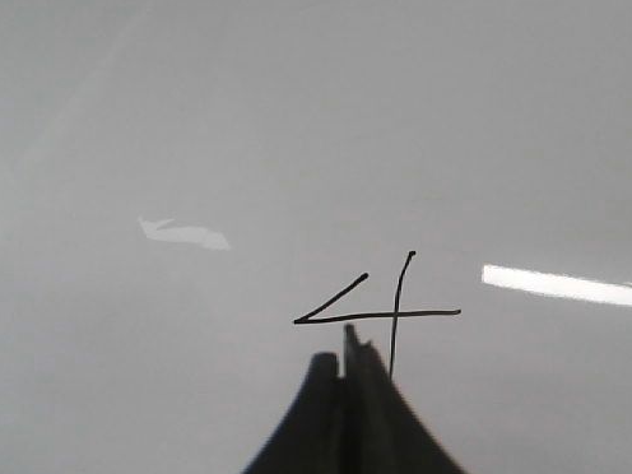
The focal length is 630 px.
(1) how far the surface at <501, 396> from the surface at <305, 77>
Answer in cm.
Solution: Approximately 26.8 cm.
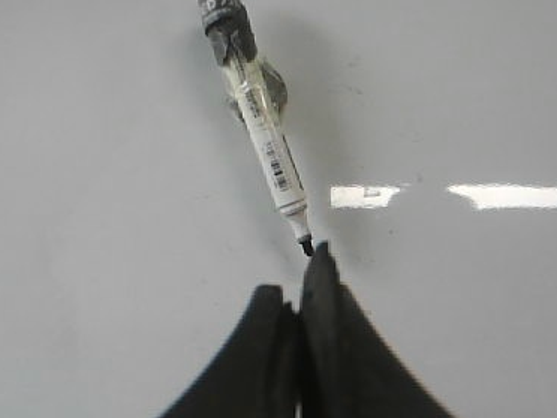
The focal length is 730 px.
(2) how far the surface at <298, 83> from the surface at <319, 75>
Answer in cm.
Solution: Approximately 1.1 cm.
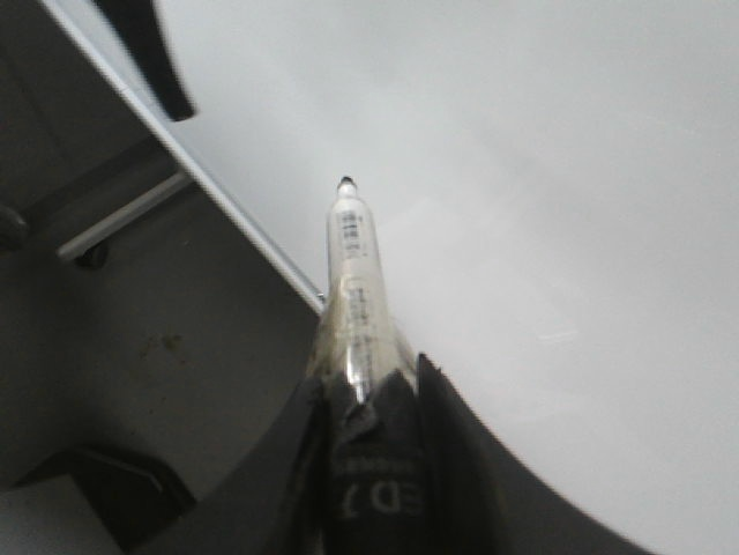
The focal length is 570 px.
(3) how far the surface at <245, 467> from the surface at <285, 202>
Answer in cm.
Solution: Approximately 37.4 cm.
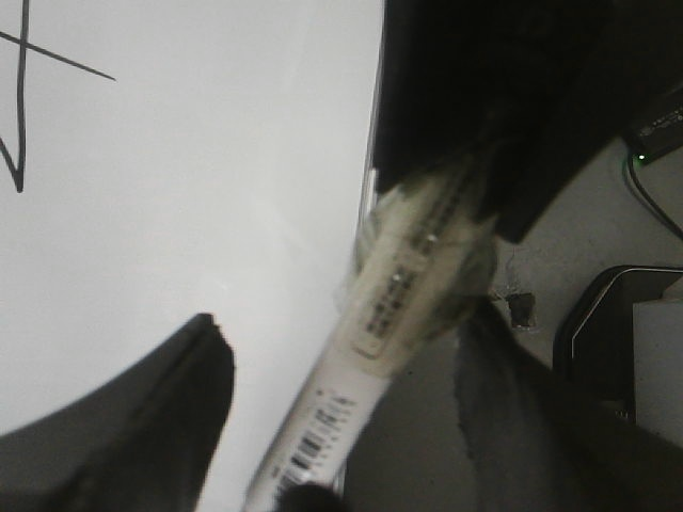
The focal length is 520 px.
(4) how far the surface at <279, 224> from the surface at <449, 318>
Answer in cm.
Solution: Approximately 26.7 cm.
